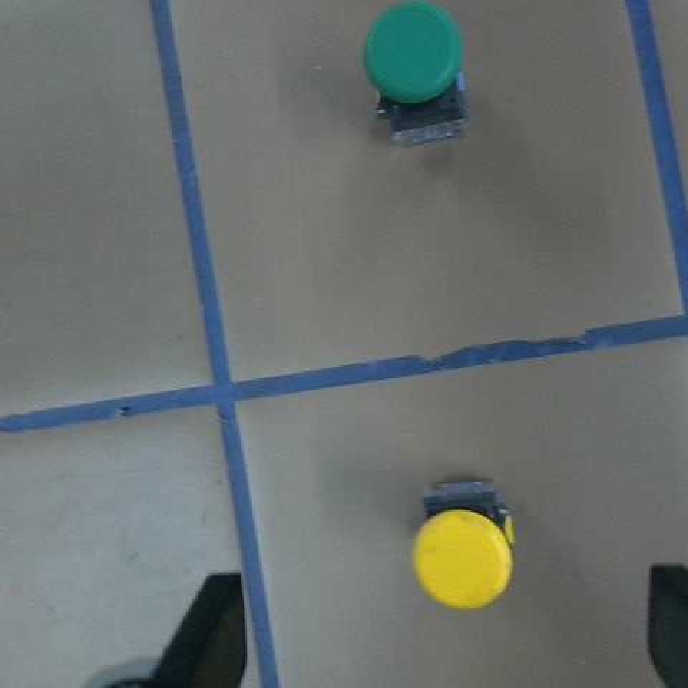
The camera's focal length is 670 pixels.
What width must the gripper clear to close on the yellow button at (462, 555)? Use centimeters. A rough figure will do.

Approx. 4 centimeters

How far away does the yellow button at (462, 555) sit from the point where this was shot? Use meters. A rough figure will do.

Approx. 0.25 meters

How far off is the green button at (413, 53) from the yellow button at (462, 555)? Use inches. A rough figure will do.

Approx. 8 inches

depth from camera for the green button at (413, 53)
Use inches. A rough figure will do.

Approx. 10 inches

